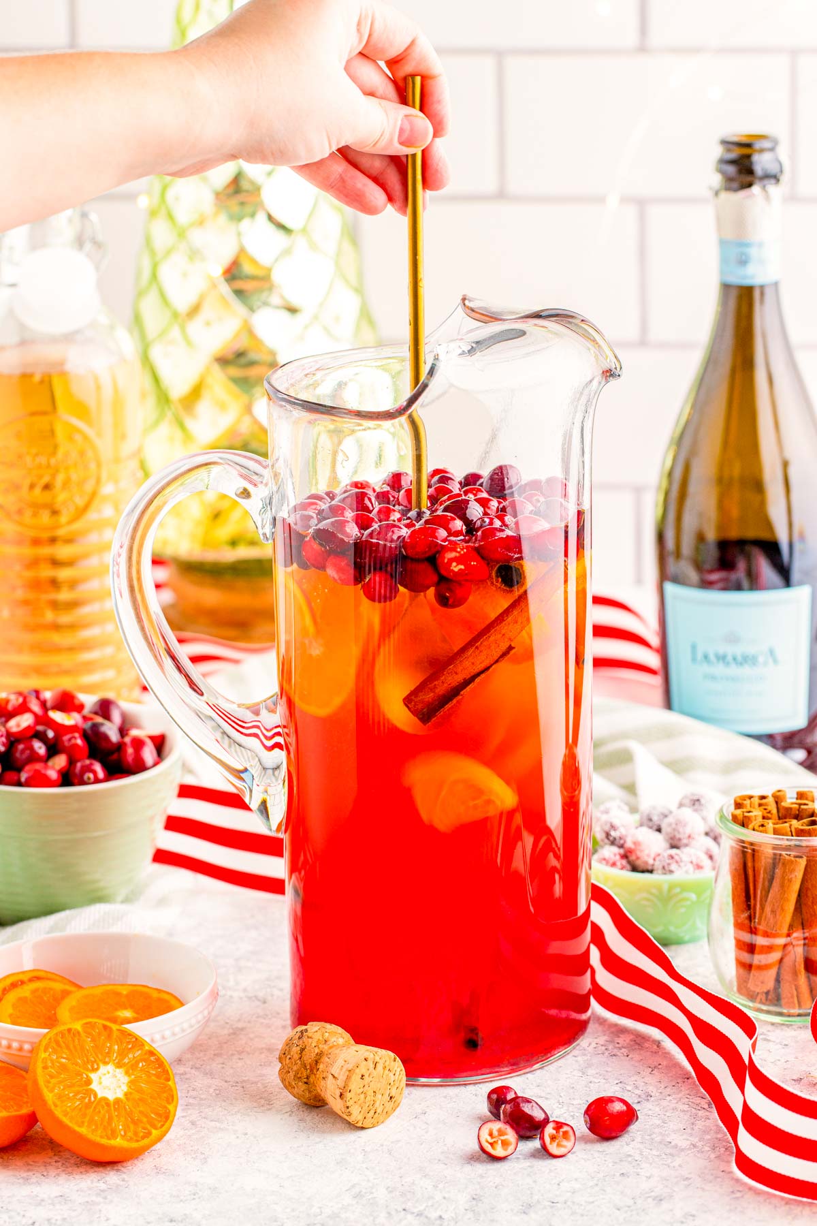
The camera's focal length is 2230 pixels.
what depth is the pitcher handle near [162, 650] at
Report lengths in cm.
Approximately 83.9 centimetres.
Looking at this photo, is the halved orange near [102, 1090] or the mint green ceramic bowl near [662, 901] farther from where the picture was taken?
The mint green ceramic bowl is more distant.
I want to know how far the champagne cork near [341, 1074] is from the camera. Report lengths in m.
0.754 metres or so.
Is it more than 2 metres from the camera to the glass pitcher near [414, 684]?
no
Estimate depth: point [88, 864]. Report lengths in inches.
Roughly 36.2 inches.
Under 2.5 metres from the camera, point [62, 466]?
yes
